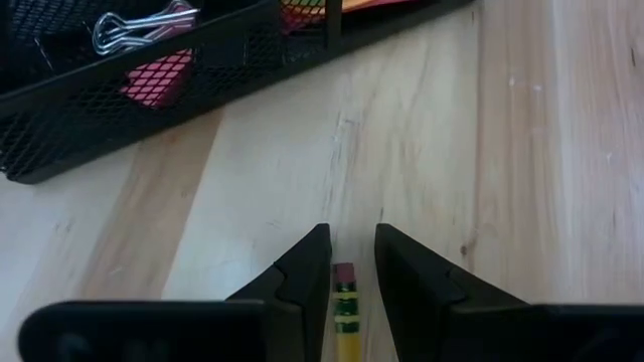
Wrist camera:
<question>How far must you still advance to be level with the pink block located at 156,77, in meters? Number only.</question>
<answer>0.024</answer>
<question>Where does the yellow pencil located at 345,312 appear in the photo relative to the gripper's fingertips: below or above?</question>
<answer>Below</answer>
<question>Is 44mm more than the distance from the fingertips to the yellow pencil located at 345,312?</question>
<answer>Yes</answer>
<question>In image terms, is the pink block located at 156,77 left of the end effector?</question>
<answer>Yes</answer>
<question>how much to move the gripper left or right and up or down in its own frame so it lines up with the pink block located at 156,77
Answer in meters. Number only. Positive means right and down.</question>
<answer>(-0.070, -0.052)</answer>
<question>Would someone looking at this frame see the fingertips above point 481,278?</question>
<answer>Yes</answer>
